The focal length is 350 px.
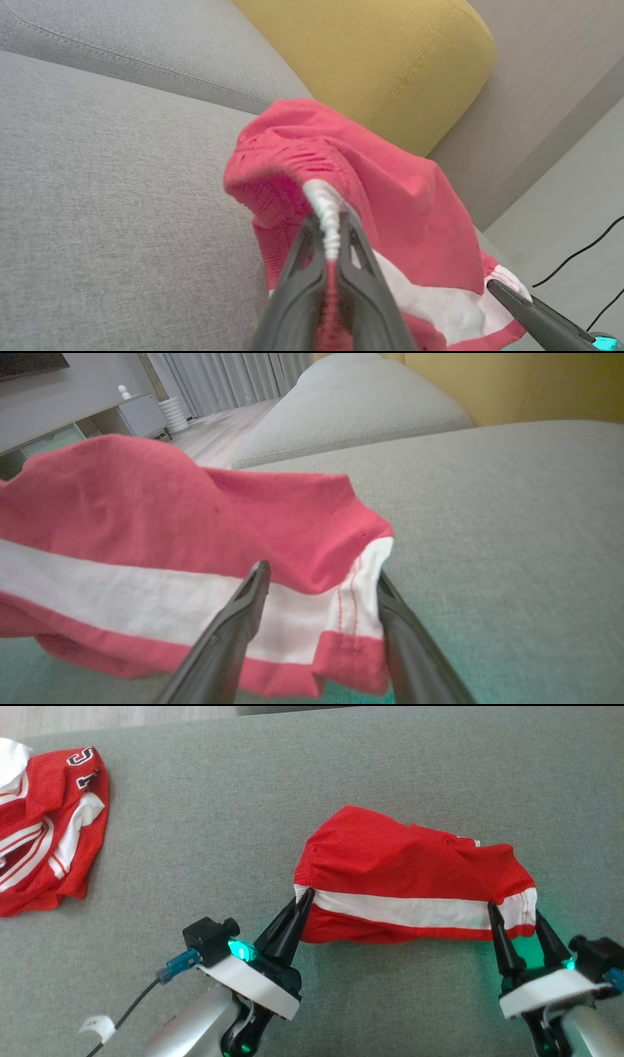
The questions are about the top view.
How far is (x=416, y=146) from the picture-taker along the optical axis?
0.877 meters

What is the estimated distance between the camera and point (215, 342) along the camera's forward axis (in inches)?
6.43

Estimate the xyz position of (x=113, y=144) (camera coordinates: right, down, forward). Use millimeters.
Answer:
(-129, -20, 236)

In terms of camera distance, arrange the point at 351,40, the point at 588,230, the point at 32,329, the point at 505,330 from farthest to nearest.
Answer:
1. the point at 588,230
2. the point at 351,40
3. the point at 505,330
4. the point at 32,329

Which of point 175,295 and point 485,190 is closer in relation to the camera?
point 175,295

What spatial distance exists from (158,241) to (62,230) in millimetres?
43

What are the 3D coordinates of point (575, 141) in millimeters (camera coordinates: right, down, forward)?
(710, -94, 911)

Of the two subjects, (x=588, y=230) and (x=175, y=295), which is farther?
(x=588, y=230)

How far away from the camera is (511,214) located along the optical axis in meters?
1.033

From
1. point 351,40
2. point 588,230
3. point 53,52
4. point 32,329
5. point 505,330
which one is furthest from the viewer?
point 588,230

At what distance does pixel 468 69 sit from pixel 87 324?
81.0cm

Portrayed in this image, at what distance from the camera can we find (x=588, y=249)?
0.884m

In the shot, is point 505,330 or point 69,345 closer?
point 69,345

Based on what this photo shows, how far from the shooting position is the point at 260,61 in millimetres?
690

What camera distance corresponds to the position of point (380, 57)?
743mm

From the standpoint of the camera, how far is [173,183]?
0.766ft

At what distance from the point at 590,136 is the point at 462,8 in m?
0.551

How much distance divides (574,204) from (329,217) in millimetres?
1100

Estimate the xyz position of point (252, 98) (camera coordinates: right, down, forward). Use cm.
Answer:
(-10.0, -12.8, 60.3)

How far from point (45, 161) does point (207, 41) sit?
0.457m

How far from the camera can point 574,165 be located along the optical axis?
931mm

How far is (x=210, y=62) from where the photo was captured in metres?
0.568

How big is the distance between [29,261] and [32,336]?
35mm
